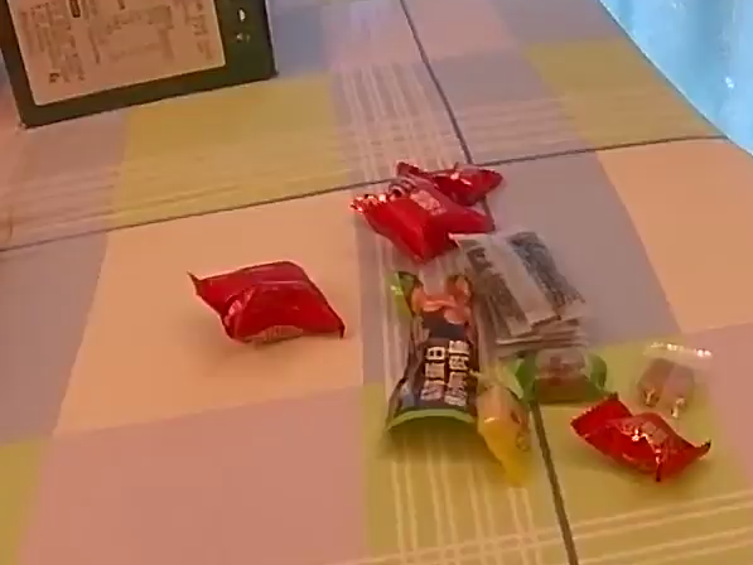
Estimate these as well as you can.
I'm wondering whether the red packet near (268, 307) is less wide than 3 in. True or false?

True

Along whichever side is longest, how long is the red packet near (268, 307) in inches? Just the number.

2.2

how far away is the red packet near (268, 307) from the camera in this shot
Measure in inches. Just the number.

17.3

